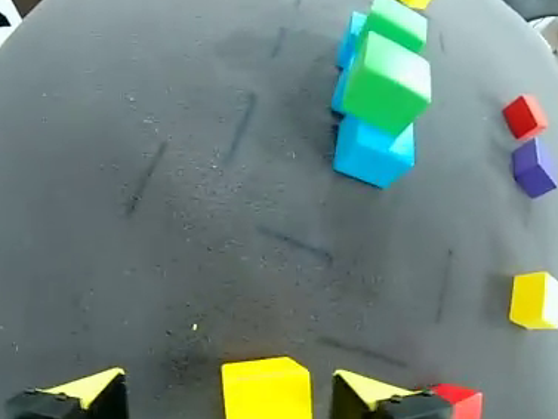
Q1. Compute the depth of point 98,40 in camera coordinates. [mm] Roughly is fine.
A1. Approximately 160 millimetres.

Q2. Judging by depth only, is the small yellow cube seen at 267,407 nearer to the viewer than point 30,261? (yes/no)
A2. Yes

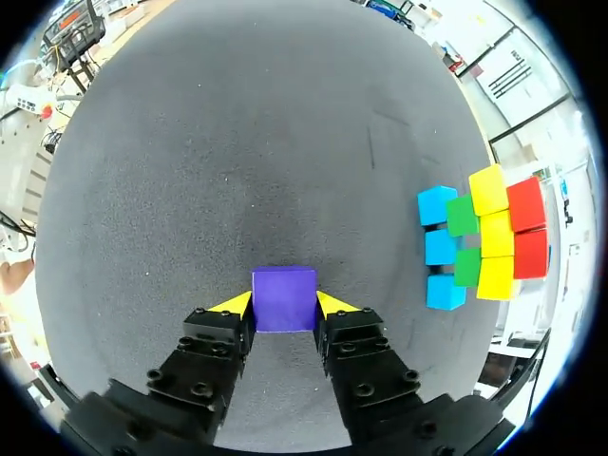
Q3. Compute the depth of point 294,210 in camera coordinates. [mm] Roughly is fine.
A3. Approximately 127 millimetres.

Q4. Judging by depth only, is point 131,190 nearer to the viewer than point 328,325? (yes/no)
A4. No

